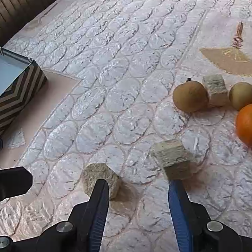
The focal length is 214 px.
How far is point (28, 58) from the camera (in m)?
0.227
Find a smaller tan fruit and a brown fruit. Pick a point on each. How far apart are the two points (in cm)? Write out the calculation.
Smaller tan fruit: at (242, 95), depth ≈ 15.7 cm
Brown fruit: at (189, 96), depth ≈ 16.6 cm
Difference in the image plane ≈ 4.4 cm
Depth difference = 16.6 - 15.7 = 0.9 cm
Straight-line distance = sqrt(difference in the image plane^2 + depth difference^2) = sqrt(4.4^2 + 0.9^2) = 4.5 cm
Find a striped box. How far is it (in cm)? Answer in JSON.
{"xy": [14, 94], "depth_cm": 21.6}
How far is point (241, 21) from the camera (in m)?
0.235
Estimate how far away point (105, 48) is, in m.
0.252
